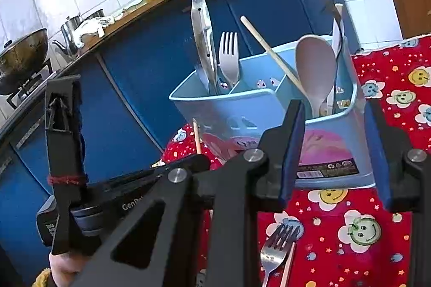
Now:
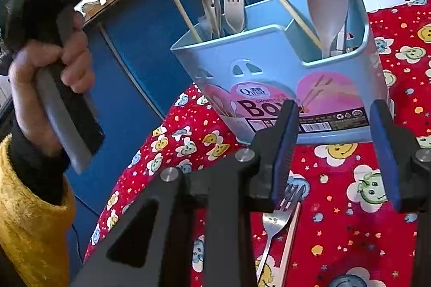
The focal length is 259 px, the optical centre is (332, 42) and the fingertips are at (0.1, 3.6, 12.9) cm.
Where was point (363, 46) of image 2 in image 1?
[350, 107]
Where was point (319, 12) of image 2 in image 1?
[308, 79]
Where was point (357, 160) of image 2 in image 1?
[348, 205]
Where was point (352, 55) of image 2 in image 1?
[340, 116]
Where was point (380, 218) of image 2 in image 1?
[369, 258]
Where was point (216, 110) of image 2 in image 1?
[214, 153]
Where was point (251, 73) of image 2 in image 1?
[247, 128]
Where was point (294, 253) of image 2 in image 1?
out of view
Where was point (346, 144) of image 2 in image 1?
[337, 190]
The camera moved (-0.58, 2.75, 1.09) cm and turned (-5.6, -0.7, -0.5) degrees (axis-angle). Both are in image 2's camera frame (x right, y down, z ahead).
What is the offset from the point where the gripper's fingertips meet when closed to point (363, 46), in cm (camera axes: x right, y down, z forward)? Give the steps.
In image 1: (350, 107)
Lens distortion: small
Corrected for the turn = (350, 107) rotated by (5.6, 0.7, 0.5) degrees = (352, 81)
Parallax in y = 81 - 46 = 35 px
Pixels from centre = 81 - 42 = 39 px
Depth = (focal length × move down - pixels from centre × move ahead) / parallax = (259 × 2.75 - 39 × 1.09) / 35 = (712.25 - 42.51) / 35 = 669.74 / 35 = 19.1 cm
Right of the camera = (x - centre x) × depth / focal length = (363 - 332) × 19.1 / 259 = 2.3 cm
Down from the camera = (y - centre y) × depth / focal length = (46 - 42) × 19.1 / 259 = 0.3 cm
Offset = (right, down, depth) - fingertips = (2.3, 0.3, 19.1) - (0.1, 3.6, 12.9) = (2.2, -3.3, 6.2) cm
If I closed now, would that point be between the fingertips? no
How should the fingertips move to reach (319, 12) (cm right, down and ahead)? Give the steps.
In image 1: (308, 79)
Lens distortion: small
Corrected for the turn = (308, 79) rotated by (5.6, 0.7, 0.5) degrees = (311, 53)
Parallax in y = 53 - 12 = 41 px
Pixels from centre = 53 - 42 = 11 px
Depth = (focal length × move down - pixels from centre × move ahead) / parallax = (259 × 2.75 - 11 × 1.09) / 41 = (712.25 - 11.99) / 41 = 700.26 / 41 = 17.1 cm
Right of the camera = (x - centre x) × depth / focal length = (319 - 332) × 17.1 / 259 = -0.9 cm
Down from the camera = (y - centre y) × depth / focal length = (12 - 42) × 17.1 / 259 = -2.0 cm
Offset = (right, down, depth) - fingertips = (-0.9, -2.0, 17.1) - (0.1, 3.6, 12.9) = (-1.0, -5.6, 4.2) cm
If I closed now, would that point be between the fingertips? no
